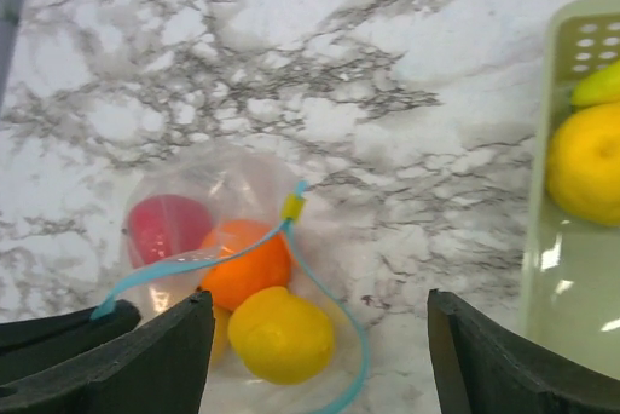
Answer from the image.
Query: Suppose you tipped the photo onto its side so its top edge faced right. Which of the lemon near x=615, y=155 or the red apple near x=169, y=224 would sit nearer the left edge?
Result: the red apple
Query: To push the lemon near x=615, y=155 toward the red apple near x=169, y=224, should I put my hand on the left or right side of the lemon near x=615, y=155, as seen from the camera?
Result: right
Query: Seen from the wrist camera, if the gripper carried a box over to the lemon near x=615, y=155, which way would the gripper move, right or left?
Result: right
